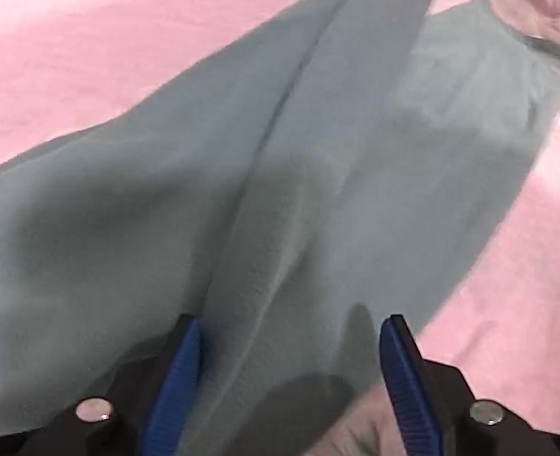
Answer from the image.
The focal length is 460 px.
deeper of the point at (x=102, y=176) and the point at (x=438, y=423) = point at (x=102, y=176)
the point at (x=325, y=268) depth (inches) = 6.0
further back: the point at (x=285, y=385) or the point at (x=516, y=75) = point at (x=516, y=75)
